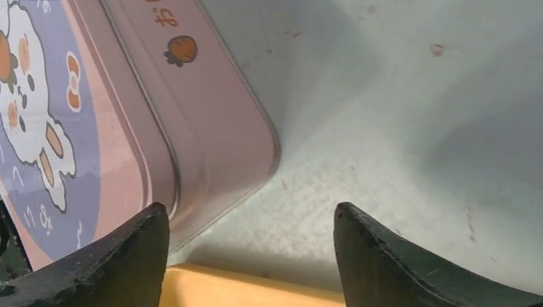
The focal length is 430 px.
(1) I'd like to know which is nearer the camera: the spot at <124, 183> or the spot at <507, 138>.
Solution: The spot at <507, 138>.
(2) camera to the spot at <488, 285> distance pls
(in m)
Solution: 0.079 metres.
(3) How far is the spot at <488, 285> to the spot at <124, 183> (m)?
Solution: 0.126 metres.
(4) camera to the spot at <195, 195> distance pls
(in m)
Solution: 0.163 metres.
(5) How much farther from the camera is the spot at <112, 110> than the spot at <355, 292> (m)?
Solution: 0.039 metres.
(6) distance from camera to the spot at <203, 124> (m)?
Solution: 0.167 metres.
